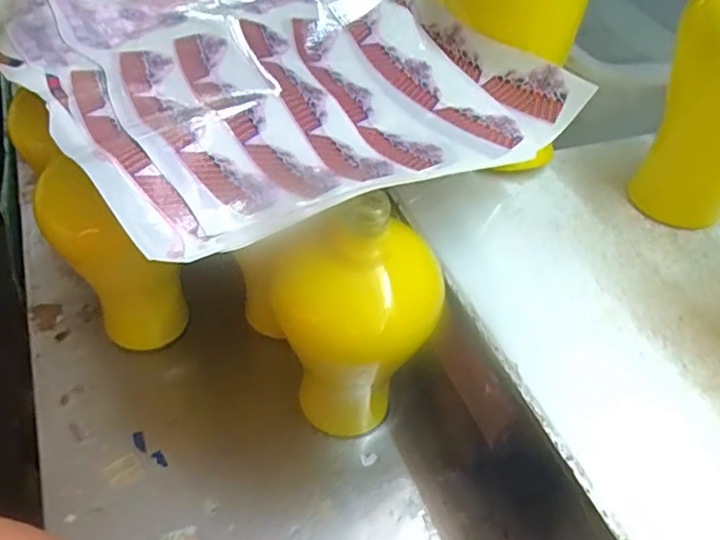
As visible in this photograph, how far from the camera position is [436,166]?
14.66 inches

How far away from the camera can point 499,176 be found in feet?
1.653

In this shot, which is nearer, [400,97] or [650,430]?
[650,430]

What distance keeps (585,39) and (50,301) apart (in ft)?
2.242

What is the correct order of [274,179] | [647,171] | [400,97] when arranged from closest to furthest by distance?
[274,179]
[400,97]
[647,171]

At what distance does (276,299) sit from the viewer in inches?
15.30

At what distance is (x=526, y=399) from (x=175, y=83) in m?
0.297

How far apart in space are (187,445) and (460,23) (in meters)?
0.372

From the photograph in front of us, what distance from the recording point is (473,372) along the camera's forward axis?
394 millimetres

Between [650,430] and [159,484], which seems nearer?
[650,430]

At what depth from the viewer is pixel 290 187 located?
0.344 meters

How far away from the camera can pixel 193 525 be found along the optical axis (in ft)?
1.357

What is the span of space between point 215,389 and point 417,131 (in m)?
0.255

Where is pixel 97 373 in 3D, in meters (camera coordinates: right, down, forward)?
(-0.213, 0.084, 0.491)

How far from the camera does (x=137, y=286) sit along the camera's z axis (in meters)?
0.453

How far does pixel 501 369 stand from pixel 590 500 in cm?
8.7

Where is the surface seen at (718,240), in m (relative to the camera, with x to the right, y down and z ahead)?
(0.269, -0.022, 0.475)

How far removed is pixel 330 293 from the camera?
35.9 centimetres

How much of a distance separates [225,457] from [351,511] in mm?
101

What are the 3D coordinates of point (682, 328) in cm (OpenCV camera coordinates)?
(20.8, 3.8, 40.8)

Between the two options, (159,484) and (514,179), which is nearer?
(159,484)

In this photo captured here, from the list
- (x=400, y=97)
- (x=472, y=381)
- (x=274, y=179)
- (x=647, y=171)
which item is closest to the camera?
(x=274, y=179)

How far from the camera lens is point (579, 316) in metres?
0.408
